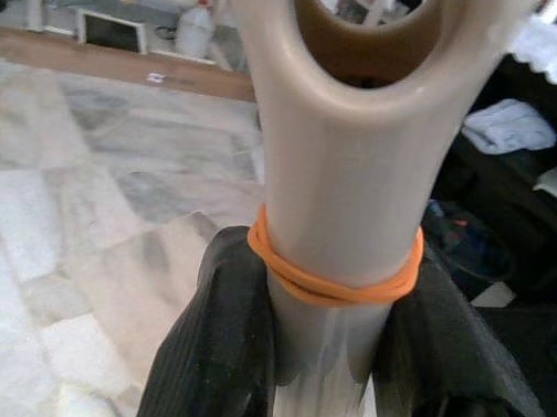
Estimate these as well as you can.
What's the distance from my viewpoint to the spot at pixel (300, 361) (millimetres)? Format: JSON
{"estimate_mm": 77}
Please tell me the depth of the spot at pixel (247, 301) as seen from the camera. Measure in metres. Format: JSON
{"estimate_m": 0.068}
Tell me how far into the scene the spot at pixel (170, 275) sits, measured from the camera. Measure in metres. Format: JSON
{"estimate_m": 1.065}
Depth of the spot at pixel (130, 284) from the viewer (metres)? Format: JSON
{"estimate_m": 1.006}
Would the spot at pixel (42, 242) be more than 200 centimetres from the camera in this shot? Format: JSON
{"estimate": false}
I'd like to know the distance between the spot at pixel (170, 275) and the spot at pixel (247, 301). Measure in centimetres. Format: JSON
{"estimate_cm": 103.8}
